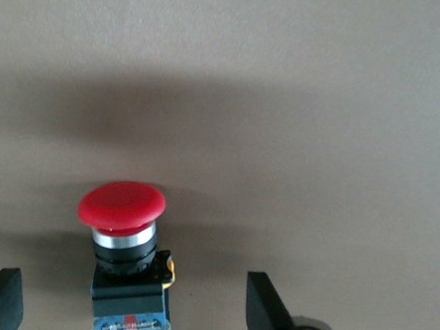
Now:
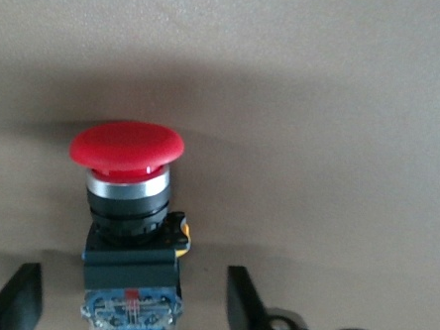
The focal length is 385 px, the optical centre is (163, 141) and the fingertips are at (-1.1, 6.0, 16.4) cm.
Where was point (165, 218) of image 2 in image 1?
[154, 257]
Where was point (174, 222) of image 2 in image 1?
[162, 259]
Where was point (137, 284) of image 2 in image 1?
[134, 311]
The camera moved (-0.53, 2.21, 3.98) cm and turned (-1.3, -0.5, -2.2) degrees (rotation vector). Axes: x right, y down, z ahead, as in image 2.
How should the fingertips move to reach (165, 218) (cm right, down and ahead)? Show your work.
In image 1: (154, 257)
Lens distortion: small
Corrected for the turn = (154, 257) rotated by (1.3, 0.5, 2.2) degrees = (153, 247)
Shift in y = 247 - 218 = 29 px
Pixels from centre = 247 - 141 = 106 px
Depth = (focal length · move down - pixels from centre · move ahead) / shift = (385 · 2.21 - 106 · 3.98) / 29 = (850.85 - 421.88) / 29 = 428.97 / 29 = 14.8 cm
Right of the camera = (x - centre x) · depth / focal length = (165 - 163) · 14.8 / 385 = 0.1 cm
Down from the camera = (y - centre y) · depth / focal length = (218 - 141) · 14.8 / 385 = 3.0 cm
Offset = (right, down, depth) - fingertips = (0.1, 3.0, 14.8) - (-1.1, 6.0, 16.4) = (1.2, -3.0, -1.6) cm
If I closed now, would that point be between the fingertips? no
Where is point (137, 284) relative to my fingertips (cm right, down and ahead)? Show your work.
In image 1: (134, 311)
Lens distortion: small, but the shift is too small to rely on once the turn is undone
Depth ≈ 13.2 cm
Right of the camera = (x - centre x) · depth / focal length = (137 - 163) · 13.2 / 385 = -0.9 cm
Down from the camera = (y - centre y) · depth / focal length = (284 - 141) · 13.2 / 385 = 4.9 cm
Offset = (right, down, depth) - fingertips = (-0.9, 4.9, 13.2) - (-1.1, 6.0, 16.4) = (0.2, -1.1, -3.2) cm
If I closed now, would that point be between the fingertips? maybe
